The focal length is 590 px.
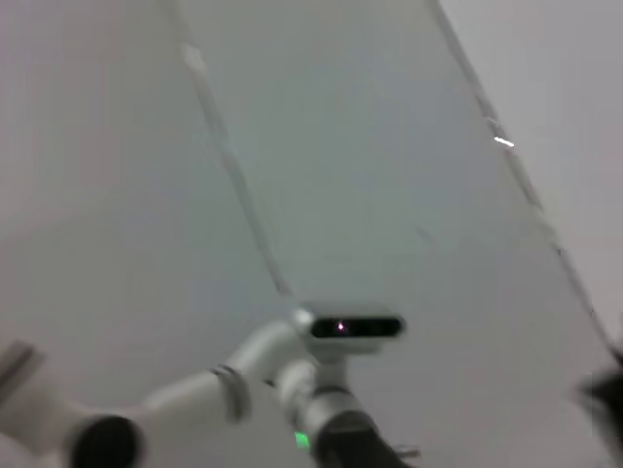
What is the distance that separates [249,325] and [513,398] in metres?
0.37

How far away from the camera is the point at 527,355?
2.721 ft

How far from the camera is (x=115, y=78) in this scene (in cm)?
85.8

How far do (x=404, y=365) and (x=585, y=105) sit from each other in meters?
0.43

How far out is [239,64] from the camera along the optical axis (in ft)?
2.91

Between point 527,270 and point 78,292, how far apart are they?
24.36 inches

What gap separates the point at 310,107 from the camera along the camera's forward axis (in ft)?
2.89

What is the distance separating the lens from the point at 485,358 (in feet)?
2.69

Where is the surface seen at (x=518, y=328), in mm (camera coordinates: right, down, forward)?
(282, 131, 836)

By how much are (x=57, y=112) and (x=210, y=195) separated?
0.24 meters

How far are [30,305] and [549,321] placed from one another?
27.57 inches

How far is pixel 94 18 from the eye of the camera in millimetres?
882

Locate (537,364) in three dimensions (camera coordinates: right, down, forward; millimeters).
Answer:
(306, 179, 829)

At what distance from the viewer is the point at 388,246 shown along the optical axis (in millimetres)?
838

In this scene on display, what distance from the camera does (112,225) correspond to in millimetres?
797

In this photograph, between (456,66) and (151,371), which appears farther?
(456,66)

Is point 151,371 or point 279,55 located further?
point 279,55

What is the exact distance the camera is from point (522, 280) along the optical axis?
0.85 metres

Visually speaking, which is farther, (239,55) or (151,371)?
(239,55)

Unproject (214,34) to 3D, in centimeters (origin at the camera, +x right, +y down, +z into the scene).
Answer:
(-15.6, -30.3, 89.7)

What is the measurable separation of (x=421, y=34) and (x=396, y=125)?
16.4 cm
